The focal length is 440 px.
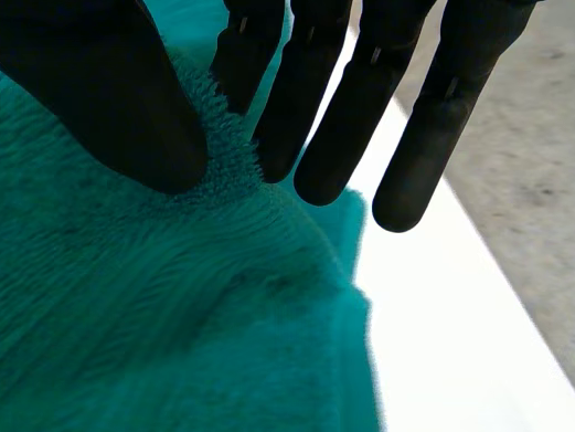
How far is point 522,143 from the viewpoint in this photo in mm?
508

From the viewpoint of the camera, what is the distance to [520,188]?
511mm

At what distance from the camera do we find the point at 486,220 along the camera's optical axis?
0.531m

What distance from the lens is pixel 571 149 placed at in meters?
0.481

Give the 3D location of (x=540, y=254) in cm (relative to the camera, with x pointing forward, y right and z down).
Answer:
(50.0, 28.2, 4.3)

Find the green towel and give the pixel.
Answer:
[135,333]

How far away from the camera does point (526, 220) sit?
507 millimetres

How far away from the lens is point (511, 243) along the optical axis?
51.6cm

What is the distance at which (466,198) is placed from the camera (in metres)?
0.542

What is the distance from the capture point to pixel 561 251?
1.603ft
